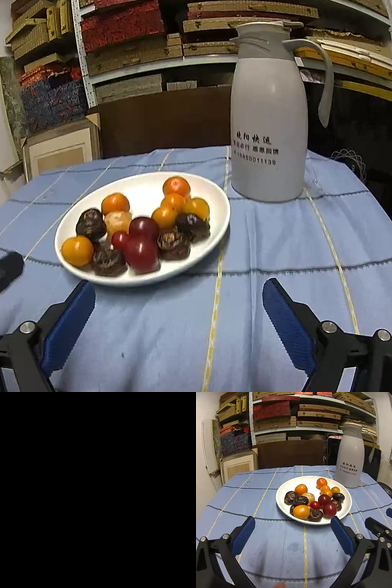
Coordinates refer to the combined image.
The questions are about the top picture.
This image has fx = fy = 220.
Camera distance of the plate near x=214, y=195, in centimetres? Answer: 34.1 centimetres
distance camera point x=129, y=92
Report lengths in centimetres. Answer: 110.4 centimetres
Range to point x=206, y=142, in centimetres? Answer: 114.1 centimetres
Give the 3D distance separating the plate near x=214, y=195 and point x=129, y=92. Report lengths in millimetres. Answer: 1037 millimetres
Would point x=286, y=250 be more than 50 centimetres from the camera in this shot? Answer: no
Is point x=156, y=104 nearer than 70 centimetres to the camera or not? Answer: no
